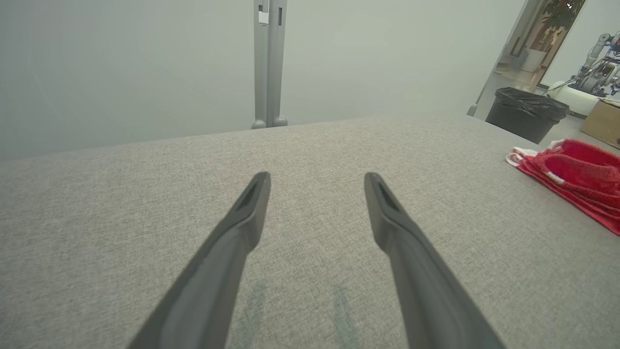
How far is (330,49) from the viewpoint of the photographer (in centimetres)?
63.6

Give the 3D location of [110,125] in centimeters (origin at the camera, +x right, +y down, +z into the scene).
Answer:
(-41.6, -8.5, 48.7)

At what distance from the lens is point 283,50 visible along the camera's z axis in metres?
0.582

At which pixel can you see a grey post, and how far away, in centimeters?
(269, 63), 58.3 centimeters

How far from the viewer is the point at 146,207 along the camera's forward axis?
0.588 ft

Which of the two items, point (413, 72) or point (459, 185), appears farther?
point (413, 72)

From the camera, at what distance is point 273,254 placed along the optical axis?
0.158 metres

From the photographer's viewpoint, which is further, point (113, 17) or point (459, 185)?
point (113, 17)

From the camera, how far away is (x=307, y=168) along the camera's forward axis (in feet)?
0.814

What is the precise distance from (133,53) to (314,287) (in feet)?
1.756

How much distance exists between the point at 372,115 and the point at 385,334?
78.7cm

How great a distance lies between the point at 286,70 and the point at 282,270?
22.12 inches

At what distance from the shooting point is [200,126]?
0.577 metres

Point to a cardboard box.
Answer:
(600, 121)

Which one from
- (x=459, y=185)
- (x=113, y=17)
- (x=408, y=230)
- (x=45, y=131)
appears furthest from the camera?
(x=45, y=131)

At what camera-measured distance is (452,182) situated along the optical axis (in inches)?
10.18

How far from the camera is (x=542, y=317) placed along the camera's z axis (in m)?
0.147

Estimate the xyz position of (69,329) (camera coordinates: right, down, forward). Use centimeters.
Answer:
(-11.8, 8.1, 10.8)

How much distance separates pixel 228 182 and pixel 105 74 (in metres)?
0.430
